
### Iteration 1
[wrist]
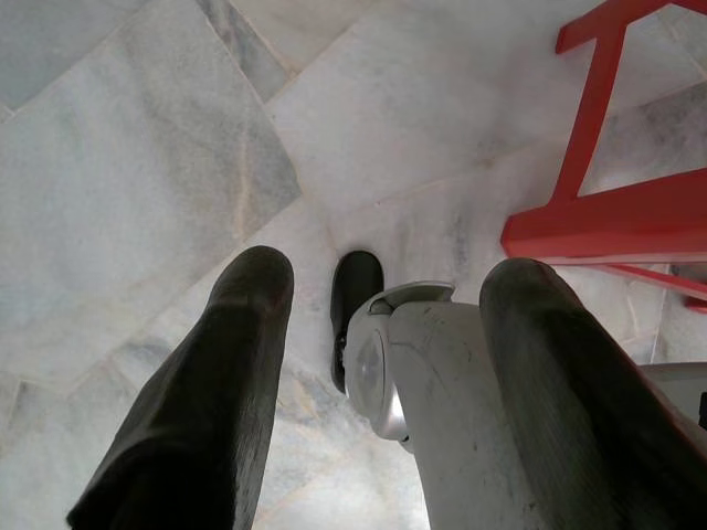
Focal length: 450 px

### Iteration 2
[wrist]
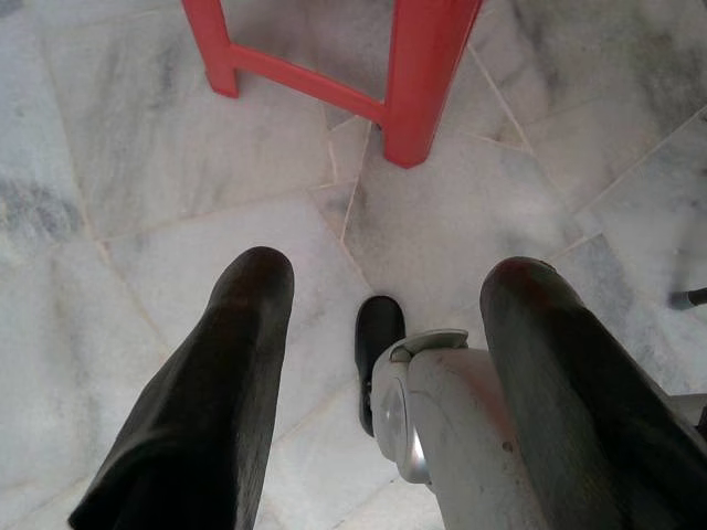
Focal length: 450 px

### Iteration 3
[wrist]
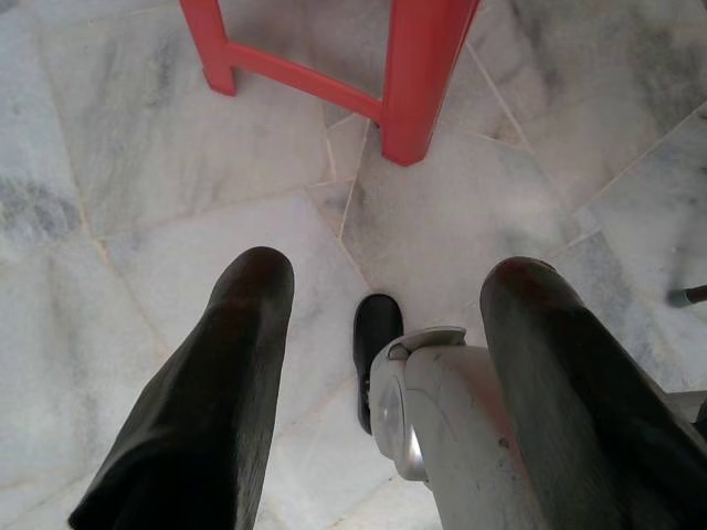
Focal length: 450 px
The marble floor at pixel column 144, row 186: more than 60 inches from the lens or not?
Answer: No.
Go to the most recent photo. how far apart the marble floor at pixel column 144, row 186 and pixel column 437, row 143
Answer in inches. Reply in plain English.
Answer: Straight line: 17.1 inches.
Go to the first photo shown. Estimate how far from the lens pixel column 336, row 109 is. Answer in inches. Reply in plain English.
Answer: I'd say 24.4 inches.
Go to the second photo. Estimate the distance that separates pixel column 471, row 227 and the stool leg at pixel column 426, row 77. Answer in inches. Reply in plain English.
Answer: 10.9 inches
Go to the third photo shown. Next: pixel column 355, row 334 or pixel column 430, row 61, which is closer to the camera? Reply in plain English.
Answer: Pretty sure it's pixel column 430, row 61.
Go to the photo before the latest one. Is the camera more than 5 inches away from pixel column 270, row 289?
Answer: No.
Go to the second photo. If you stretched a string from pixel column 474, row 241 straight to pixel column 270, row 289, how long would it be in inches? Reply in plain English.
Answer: approx 23.6 inches
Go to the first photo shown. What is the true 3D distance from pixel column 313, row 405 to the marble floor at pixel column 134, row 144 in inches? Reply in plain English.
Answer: Roughly 17.4 inches.
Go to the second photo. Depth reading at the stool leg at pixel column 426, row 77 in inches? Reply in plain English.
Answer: About 17.1 inches from the camera.
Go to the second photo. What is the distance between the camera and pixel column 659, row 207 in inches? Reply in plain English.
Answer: Depth: 26.3 inches.
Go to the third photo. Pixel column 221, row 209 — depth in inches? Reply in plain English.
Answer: 25.5 inches.
